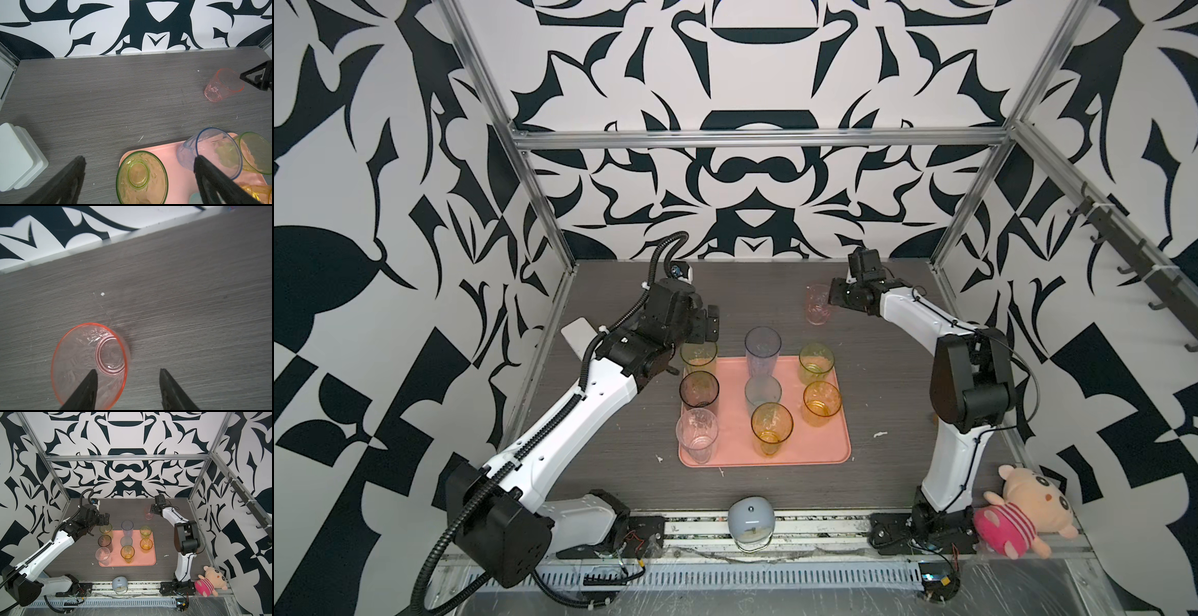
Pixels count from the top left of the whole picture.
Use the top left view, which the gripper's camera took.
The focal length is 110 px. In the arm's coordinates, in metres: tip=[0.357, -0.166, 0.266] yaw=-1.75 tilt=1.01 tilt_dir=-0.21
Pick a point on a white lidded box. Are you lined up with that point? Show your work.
White lidded box: at (10, 157)
Going straight down, the gripper lands at: (132, 168)
Error right in the image ≈ -0.276 m
Error up in the image ≈ 0.021 m
Image right, in the arm's axes = (cos(yaw), sin(yaw)) = (cos(-1.75), sin(-1.75)) = (-0.178, -0.984)
Image up, in the arm's axes = (-sin(yaw), cos(yaw)) = (0.984, -0.178)
Move = error right * image right + error up * image up = -0.276 * (-0.178, -0.984) + 0.021 * (0.984, -0.178) = (0.070, 0.268) m
Target = tip + move = (0.357, -0.166) + (0.070, 0.268) = (0.427, 0.102) m
Length of the move = sqrt(0.070^2 + 0.268^2) = 0.277 m
Lined up (within 0.02 m)? 0.277 >= 0.02, so no
